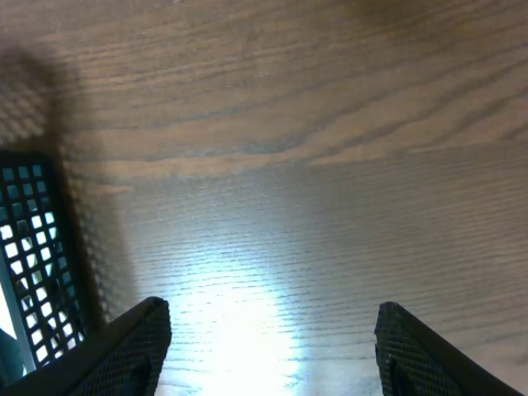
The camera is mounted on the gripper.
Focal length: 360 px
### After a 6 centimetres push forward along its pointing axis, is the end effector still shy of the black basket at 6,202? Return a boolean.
true

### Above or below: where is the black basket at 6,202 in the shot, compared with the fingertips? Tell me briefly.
The black basket at 6,202 appears above the fingertips in the shot.

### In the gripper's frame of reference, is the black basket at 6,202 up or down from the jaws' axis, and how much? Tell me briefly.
Move 28 millimetres down.

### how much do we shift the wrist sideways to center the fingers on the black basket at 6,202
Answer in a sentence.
The left-right offset of the black basket at 6,202 with respect to the end effector is 173 millimetres to the left.

